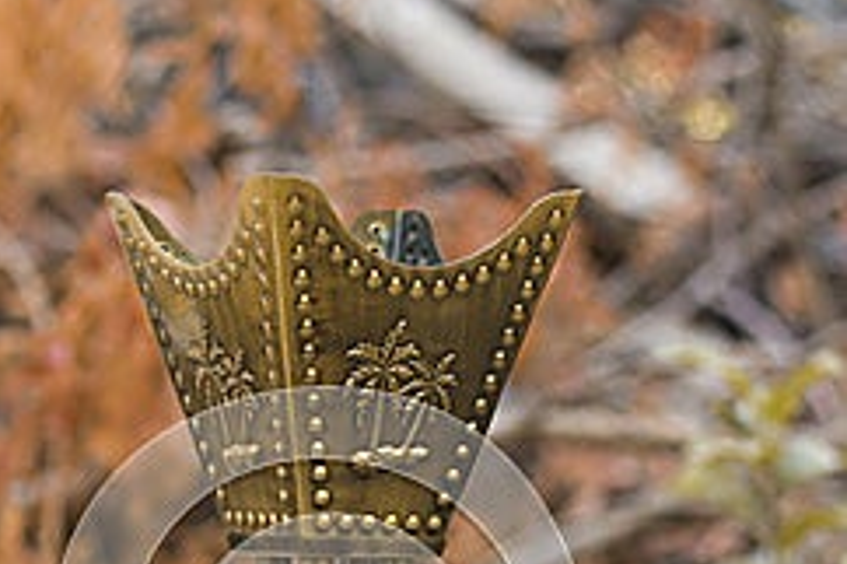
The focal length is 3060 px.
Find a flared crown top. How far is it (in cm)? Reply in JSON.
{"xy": [334, 345], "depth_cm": 88.0}
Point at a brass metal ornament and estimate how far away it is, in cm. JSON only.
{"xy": [334, 485], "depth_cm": 89.2}
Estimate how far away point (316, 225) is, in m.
0.860
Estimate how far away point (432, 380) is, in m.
0.893
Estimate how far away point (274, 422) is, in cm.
89.1
